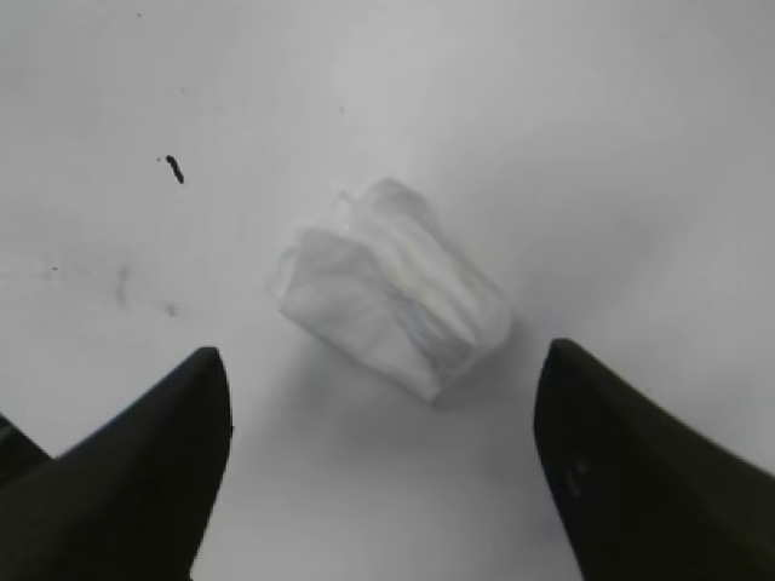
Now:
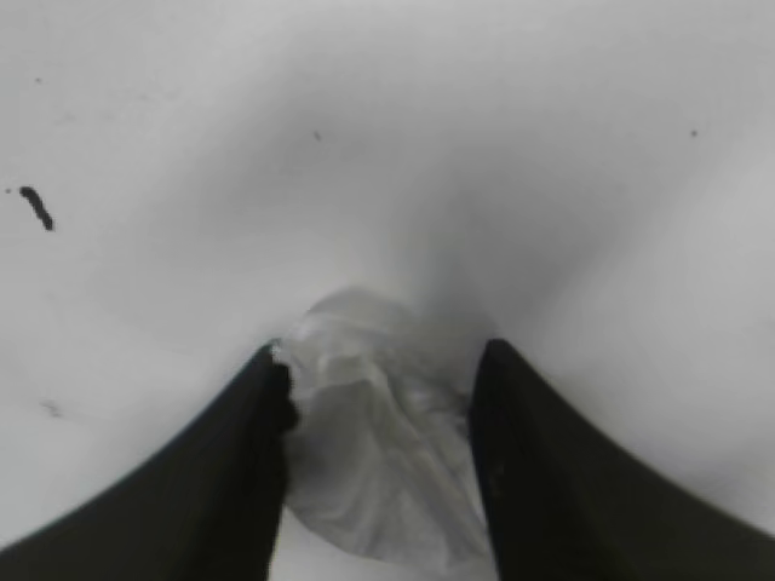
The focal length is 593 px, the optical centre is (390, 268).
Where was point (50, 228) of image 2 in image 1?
[182, 182]
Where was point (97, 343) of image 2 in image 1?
[204, 259]
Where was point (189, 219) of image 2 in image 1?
[266, 172]
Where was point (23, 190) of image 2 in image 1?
[168, 158]
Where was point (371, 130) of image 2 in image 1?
[376, 110]
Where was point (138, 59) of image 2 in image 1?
[241, 76]
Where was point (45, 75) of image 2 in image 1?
[186, 87]
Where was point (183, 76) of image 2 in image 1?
[267, 84]
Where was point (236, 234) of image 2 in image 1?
[295, 180]
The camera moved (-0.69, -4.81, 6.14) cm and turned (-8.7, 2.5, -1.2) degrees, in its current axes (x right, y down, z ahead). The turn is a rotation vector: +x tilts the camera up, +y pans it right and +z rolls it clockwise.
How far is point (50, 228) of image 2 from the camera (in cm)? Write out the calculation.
Match in image 1: (182, 182)
Lens distortion: small
Corrected for the turn = (182, 182) rotated by (8.7, -2.5, 1.2) degrees = (147, 80)
Parallax in y = 80 − 228 = -148 px
Pixels from centre = 80 − 268 = -188 px
Depth = (focal length × move down − pixels from centre × move ahead) ÷ parallax = (593 × (-4.81) − (-188) × 6.14) ÷ (-148) = (-2852.33 − (-1154.32)) ÷ (-148) = -1698.01 ÷ (-148) = 11.5 cm
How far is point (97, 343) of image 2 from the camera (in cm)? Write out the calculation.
Match in image 1: (204, 259)
Lens distortion: small
Corrected for the turn = (204, 259) rotated by (8.7, -2.5, 1.2) degrees = (173, 163)
Parallax in y = 163 − 343 = -180 px
Pixels from centre = 163 − 268 = -105 px
Depth = (focal length × move down − pixels from centre × move ahead) ÷ parallax = (593 × (-4.81) − (-105) × 6.14) ÷ (-180) = (-2852.33 − (-644.7)) ÷ (-180) = -2207.63 ÷ (-180) = 12.3 cm
